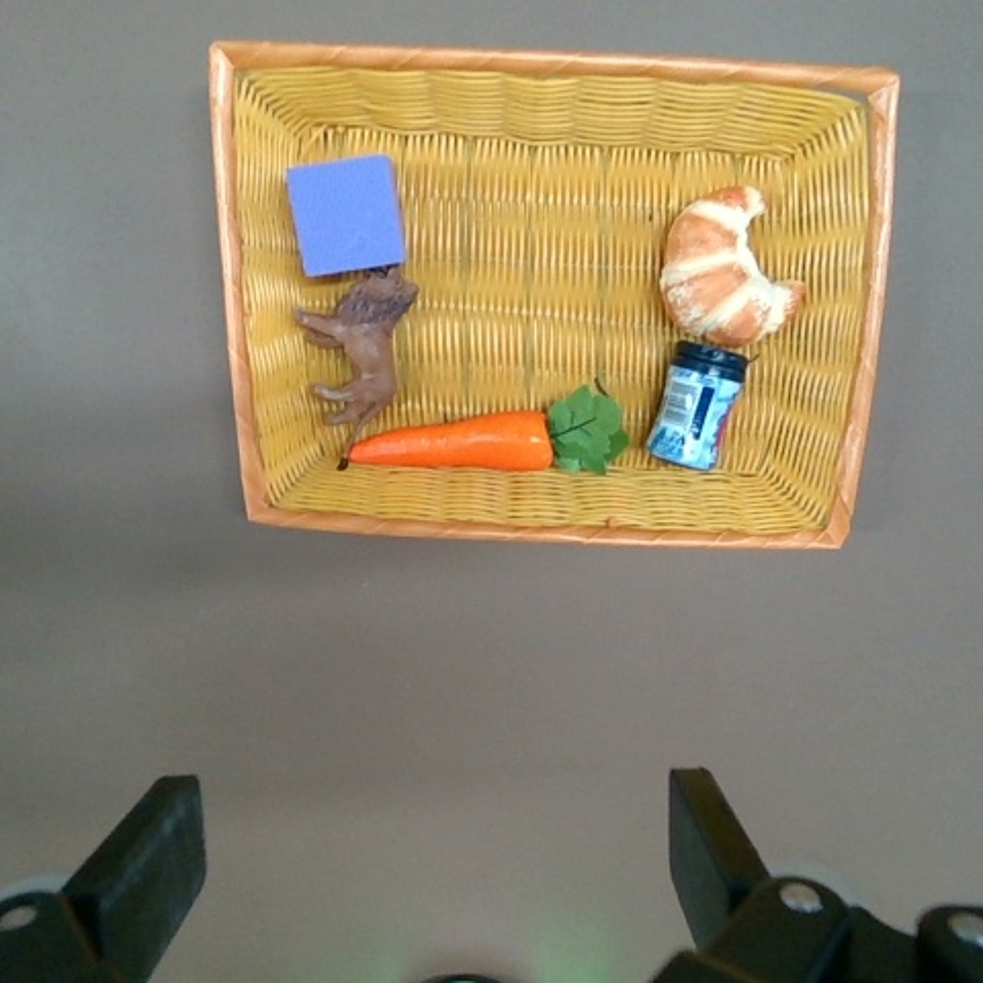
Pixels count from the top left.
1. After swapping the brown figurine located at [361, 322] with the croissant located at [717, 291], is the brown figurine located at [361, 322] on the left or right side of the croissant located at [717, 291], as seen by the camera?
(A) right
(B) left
A
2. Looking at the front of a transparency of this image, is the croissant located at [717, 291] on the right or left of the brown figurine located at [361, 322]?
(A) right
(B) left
A
